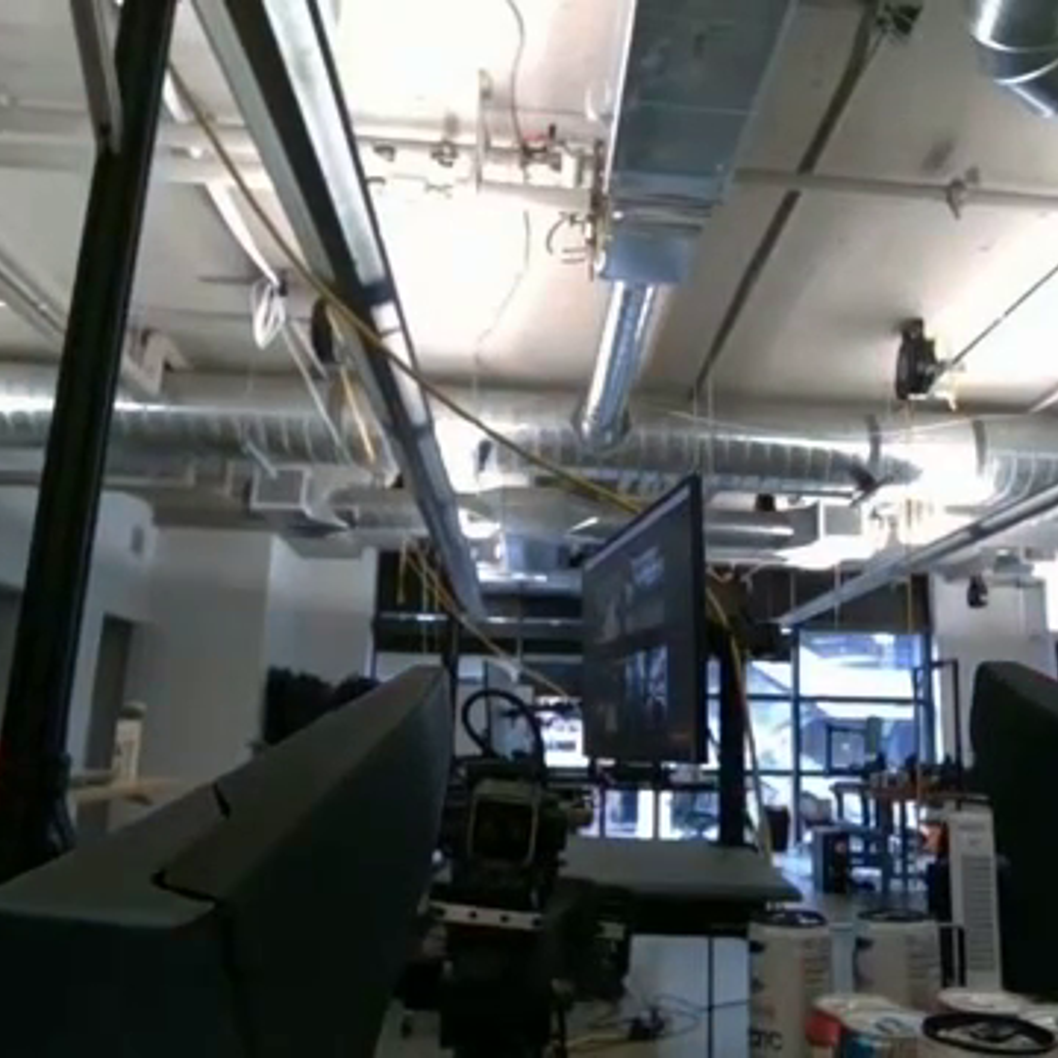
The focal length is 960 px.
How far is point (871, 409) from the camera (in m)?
4.477
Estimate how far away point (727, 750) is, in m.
1.582
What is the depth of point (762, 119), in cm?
277.7
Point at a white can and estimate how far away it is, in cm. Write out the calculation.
Pixel: (789, 938)
Opposite edges: (750, 984), (830, 984)
Size in pixels = 830 - 750 = 80 px
True size ≈ 5.2 cm
Depth = focal length · true size / size in pixels = 960 · 5.2 / 80 = 62.4 cm
